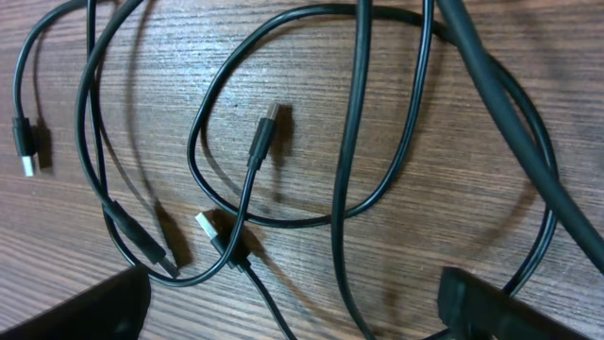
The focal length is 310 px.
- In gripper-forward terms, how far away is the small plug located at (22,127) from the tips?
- 3.7 inches
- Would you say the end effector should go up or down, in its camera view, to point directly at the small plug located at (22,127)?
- Up
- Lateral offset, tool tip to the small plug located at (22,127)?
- Left by 6.3 inches
